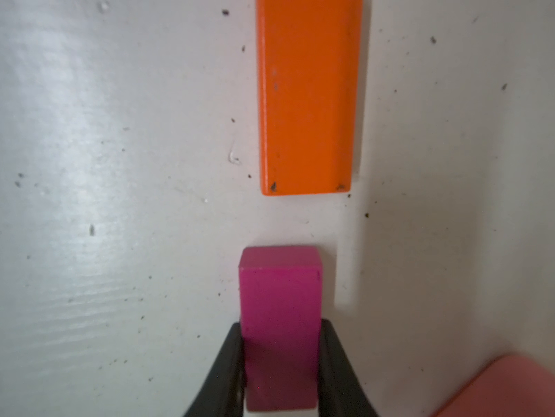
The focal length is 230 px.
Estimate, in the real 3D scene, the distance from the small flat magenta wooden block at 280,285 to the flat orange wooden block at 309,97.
My estimate is 5.7 cm.
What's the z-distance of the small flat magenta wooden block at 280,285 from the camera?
8.1 cm or so.
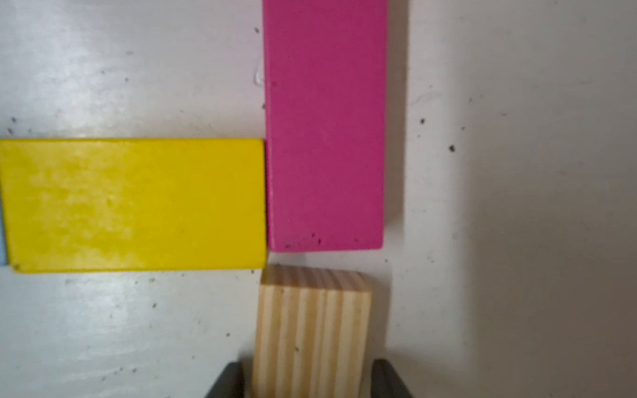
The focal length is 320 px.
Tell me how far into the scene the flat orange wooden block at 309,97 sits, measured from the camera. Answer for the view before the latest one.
The depth is 7.0 cm.
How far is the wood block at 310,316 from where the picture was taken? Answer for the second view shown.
Maybe 8.6 cm.
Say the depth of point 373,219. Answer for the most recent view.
Estimated at 8.3 cm.
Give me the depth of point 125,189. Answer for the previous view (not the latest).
7.9 cm or so.
